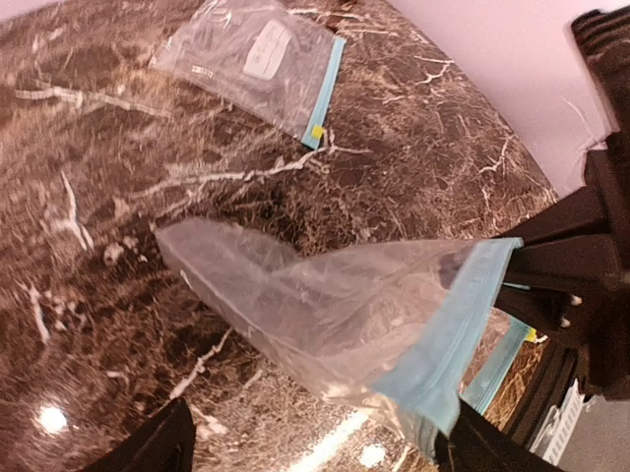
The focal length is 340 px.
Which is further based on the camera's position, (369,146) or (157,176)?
(369,146)

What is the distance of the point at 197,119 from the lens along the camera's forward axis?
0.28 metres

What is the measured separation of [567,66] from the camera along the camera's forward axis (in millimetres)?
417

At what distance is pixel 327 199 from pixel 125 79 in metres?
0.23

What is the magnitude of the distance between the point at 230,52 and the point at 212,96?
62mm

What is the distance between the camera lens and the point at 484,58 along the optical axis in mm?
511

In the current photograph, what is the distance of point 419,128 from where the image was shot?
1.259 feet

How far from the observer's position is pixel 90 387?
0.17 m

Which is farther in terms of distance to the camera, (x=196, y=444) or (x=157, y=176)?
(x=157, y=176)

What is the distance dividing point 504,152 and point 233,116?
40.6cm

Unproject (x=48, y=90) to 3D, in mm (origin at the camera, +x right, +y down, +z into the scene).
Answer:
(-242, -138, 232)

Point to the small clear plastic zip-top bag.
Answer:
[325, 305]

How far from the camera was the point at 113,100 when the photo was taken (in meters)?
0.25

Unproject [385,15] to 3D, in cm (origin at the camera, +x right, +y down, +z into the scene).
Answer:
(14.2, -40.0, 50.7)

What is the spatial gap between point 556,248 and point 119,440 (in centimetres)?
25.1

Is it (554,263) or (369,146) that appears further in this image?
(369,146)

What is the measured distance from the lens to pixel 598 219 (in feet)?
0.30

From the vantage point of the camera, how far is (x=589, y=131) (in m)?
0.44
